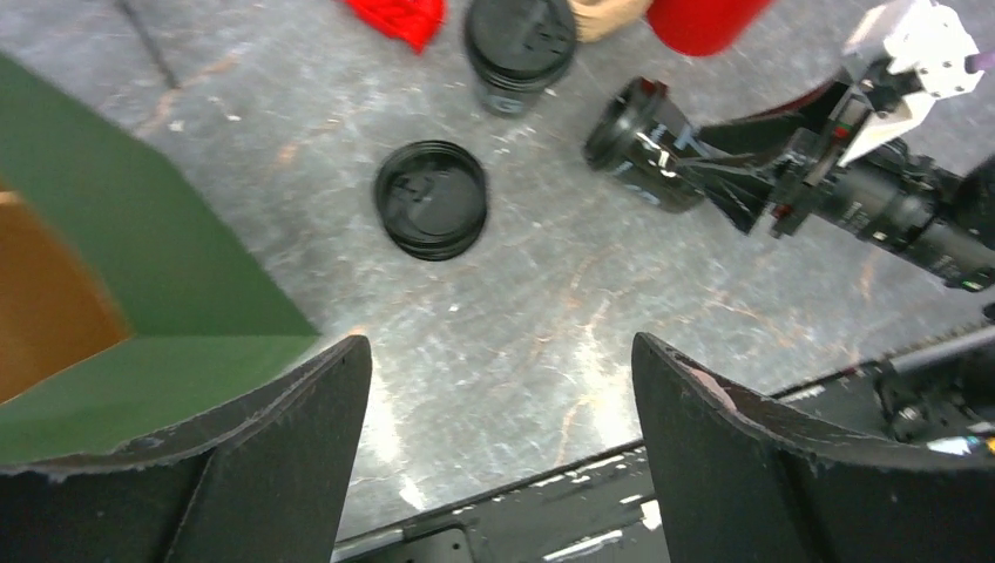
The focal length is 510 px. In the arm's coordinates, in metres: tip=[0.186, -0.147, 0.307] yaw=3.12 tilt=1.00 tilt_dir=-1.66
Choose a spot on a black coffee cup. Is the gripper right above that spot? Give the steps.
Black coffee cup: at (520, 32)
Where the gripper would land: (465, 344)
Offset right in the image ≈ 0.035 m
Offset up in the image ≈ 0.229 m
Image right, in the arm's axes = (cos(yaw), sin(yaw)) = (cos(3.12), sin(3.12)) = (-1.000, 0.022)
Image up, in the arm's axes = (-sin(yaw), cos(yaw)) = (-0.022, -1.000)
Move = offset right * image right + offset up * image up = 0.035 * (-1.000, 0.022) + 0.229 * (-0.022, -1.000) = (-0.040, -0.228) m
Goal = tip + move = (0.186, -0.147) + (-0.040, -0.228) = (0.146, -0.375) m
Length of the move = sqrt((-0.040)^2 + (-0.228)^2) = 0.231 m
Lined up (within 0.02 m)? 0.231 >= 0.02, so no
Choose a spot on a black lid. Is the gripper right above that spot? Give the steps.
Black lid: at (430, 187)
Where the gripper would land: (465, 344)
Offset right in the image ≈ -0.031 m
Offset up in the image ≈ 0.129 m
Image right, in the arm's axes = (cos(yaw), sin(yaw)) = (cos(3.12), sin(3.12)) = (-1.000, 0.022)
Image up, in the arm's axes = (-sin(yaw), cos(yaw)) = (-0.022, -1.000)
Move = offset right * image right + offset up * image up = -0.031 * (-1.000, 0.022) + 0.129 * (-0.022, -1.000) = (0.028, -0.130) m
Goal = tip + move = (0.186, -0.147) + (0.028, -0.130) = (0.214, -0.277) m
Length of the move = sqrt(0.028^2 + (-0.130)^2) = 0.133 m
Lined up (within 0.02 m)? 0.133 >= 0.02, so no
